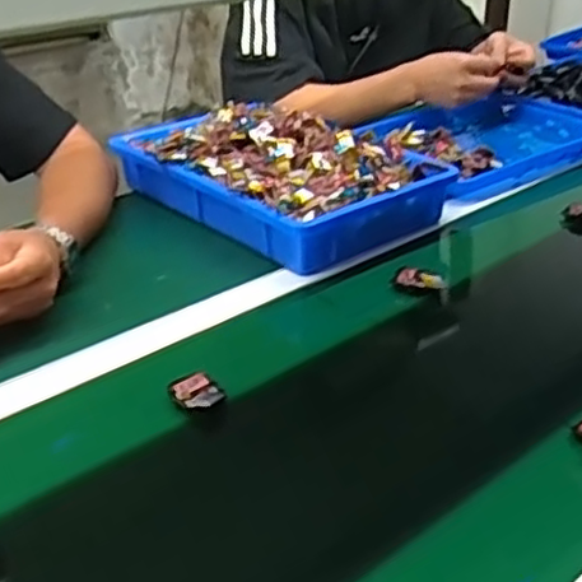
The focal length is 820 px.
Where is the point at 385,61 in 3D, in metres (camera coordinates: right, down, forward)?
(0.161, -0.385, 1.436)

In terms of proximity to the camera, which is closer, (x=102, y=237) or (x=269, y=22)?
(x=102, y=237)

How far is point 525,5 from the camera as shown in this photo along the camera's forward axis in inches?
99.26

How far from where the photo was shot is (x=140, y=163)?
983mm

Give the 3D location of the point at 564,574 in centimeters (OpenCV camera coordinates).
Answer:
(17.6, 18.1, 50.1)

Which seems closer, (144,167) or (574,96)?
(144,167)

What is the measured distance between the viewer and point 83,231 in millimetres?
862

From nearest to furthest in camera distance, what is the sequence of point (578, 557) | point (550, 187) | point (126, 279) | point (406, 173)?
point (578, 557) < point (126, 279) < point (406, 173) < point (550, 187)

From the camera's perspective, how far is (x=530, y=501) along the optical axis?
58.0cm

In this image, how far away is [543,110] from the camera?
4.158 ft

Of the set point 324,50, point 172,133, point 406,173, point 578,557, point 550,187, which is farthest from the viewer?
point 324,50

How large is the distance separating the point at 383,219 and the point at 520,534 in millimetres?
428

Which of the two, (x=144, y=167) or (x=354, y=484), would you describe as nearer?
(x=144, y=167)

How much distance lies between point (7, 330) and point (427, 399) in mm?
834

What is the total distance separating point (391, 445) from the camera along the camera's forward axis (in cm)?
136.1

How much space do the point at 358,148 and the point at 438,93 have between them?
11.58 inches

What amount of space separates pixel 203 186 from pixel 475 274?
79.07 inches

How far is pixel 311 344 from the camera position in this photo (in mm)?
889

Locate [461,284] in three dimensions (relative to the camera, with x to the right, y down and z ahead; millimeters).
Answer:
(593, -21, 2839)

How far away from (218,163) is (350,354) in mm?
530

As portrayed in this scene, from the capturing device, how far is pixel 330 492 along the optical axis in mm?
1330

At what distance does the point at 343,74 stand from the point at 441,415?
59.3 cm

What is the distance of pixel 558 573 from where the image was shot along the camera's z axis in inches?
19.81
